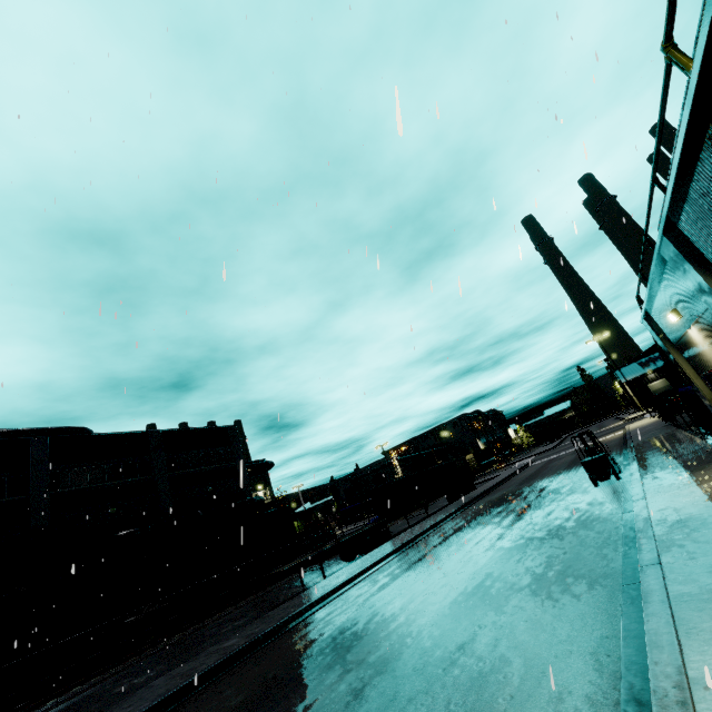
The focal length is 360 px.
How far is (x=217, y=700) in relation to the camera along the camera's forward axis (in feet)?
28.0

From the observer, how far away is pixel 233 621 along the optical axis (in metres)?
18.5

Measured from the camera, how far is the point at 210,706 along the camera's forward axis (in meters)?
8.30

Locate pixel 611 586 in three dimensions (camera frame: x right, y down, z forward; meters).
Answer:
(4.64, 4.19, 6.46)

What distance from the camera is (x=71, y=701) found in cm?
1407

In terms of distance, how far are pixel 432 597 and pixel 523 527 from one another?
571 centimetres

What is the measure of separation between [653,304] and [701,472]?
5.13 meters

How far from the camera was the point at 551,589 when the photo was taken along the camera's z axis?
290 inches

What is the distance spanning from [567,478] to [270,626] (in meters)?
18.0

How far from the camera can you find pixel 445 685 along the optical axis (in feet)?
18.0

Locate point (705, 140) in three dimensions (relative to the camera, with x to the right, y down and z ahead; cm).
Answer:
(408, -251, 415)

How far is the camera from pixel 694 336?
30.8 ft

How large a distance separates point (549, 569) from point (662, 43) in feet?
32.0

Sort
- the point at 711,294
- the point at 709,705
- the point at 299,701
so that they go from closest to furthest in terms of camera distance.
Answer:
the point at 709,705 → the point at 711,294 → the point at 299,701

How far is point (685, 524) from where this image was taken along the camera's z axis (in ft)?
23.4

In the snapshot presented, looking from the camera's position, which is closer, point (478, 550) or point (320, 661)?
point (320, 661)

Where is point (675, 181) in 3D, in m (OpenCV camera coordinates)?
(4.30, -2.34, 4.79)

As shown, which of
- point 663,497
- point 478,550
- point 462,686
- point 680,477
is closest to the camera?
point 462,686

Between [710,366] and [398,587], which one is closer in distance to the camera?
[710,366]

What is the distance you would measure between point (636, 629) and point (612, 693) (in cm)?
125

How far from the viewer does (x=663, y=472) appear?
12180 millimetres

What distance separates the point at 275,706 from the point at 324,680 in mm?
1017

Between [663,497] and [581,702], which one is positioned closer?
[581,702]
